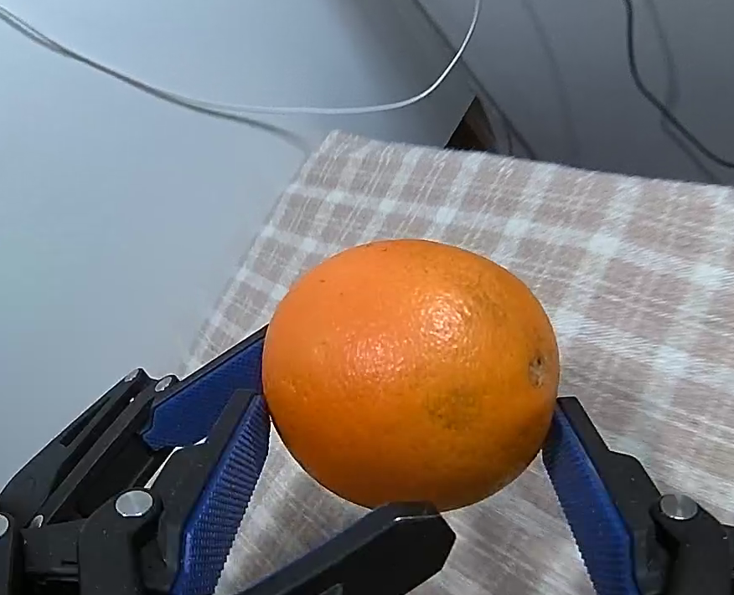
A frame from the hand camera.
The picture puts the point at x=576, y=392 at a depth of 188 millimetres.
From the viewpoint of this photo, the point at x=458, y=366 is 94 millimetres away.
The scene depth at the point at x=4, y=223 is 281 millimetres.
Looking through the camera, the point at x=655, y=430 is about 161 millimetres away.
